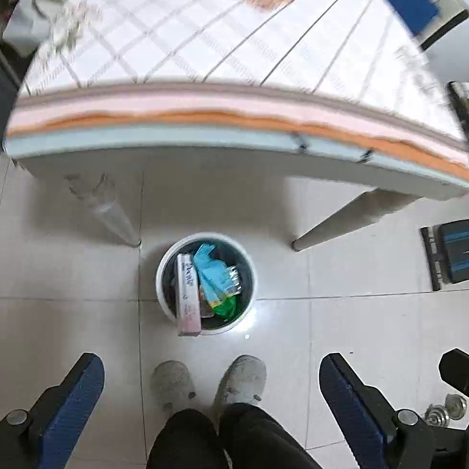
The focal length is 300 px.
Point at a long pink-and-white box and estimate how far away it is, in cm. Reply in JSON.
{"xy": [188, 296], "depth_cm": 66.0}
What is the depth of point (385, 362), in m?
0.987
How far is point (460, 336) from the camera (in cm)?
106.0
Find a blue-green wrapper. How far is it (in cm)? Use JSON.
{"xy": [217, 284], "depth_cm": 70.3}
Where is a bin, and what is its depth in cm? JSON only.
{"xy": [163, 284], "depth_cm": 70.4}
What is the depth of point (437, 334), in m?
1.038
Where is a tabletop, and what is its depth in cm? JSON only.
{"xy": [232, 33], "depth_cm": 28.1}
